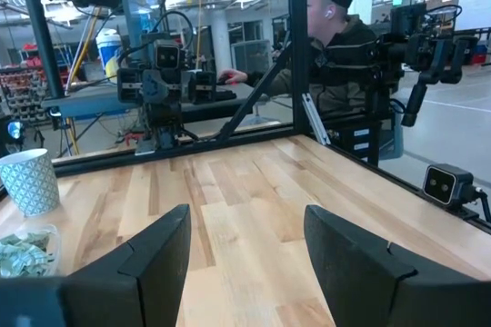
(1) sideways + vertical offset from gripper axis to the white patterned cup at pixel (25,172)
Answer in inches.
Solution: 11.8 to the left and 3.9 down
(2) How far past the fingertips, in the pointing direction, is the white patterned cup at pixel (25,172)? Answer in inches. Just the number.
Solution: 12.0
